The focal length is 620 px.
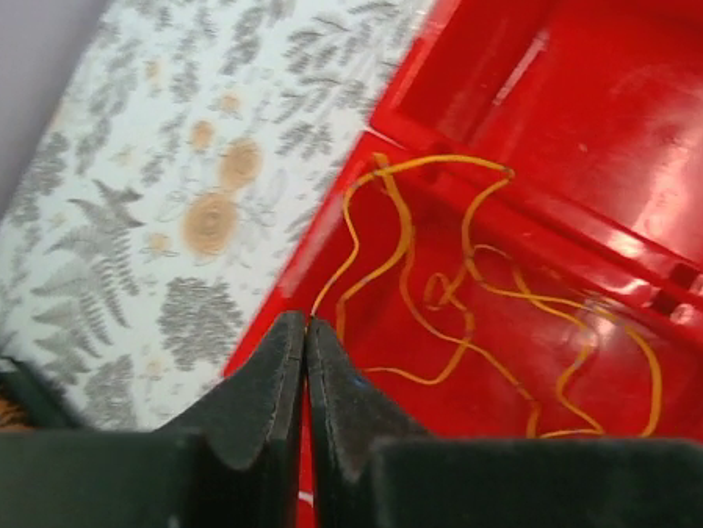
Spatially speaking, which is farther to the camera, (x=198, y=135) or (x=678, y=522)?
(x=198, y=135)

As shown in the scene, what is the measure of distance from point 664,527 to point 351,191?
21.1 cm

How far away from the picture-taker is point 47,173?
44.1cm

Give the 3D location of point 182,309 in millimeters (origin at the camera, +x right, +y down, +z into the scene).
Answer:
(-104, 28, 370)

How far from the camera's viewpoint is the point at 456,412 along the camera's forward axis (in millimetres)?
287

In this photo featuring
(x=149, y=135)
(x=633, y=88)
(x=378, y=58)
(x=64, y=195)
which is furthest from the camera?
(x=64, y=195)

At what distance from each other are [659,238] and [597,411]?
7.6 centimetres

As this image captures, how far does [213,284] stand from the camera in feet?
1.186

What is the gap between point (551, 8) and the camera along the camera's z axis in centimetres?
28.7

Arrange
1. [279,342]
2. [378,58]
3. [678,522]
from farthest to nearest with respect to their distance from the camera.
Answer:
1. [378,58]
2. [279,342]
3. [678,522]

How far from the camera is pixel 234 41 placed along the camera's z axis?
1.237 ft

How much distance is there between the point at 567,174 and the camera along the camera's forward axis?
0.279 meters

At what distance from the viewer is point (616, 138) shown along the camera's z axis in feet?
0.895

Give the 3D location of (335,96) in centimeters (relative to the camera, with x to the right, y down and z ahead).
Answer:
(-0.9, -9.3, 34.1)

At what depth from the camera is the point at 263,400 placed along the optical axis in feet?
0.294

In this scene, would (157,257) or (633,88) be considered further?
(157,257)

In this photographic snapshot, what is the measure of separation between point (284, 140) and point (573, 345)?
0.190 metres

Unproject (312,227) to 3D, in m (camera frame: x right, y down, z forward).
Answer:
(-0.016, -0.014, 0.244)

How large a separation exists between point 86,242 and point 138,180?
60 mm

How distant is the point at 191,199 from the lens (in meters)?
0.377

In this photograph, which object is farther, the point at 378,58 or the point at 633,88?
the point at 378,58

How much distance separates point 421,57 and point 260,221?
0.153 metres

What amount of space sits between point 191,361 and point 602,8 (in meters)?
0.283
